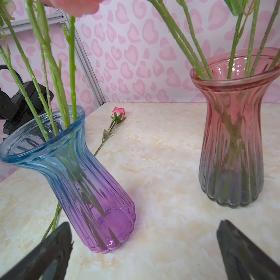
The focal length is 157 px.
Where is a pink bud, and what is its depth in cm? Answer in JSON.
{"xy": [118, 111], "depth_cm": 63.7}
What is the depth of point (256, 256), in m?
0.066
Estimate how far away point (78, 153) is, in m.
0.189
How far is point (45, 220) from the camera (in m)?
0.367
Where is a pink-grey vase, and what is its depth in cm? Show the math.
Position in the image: (234, 145)
Endpoints: (239, 54), (245, 205)
Size in the image = sqrt((245 - 239)**2 + (205 - 54)**2) = 151 px
Real size ~ 21.6 cm
Distance from the camera = focal length * real size / size in the image = 157 * 21.6 / 151 = 22.5 cm
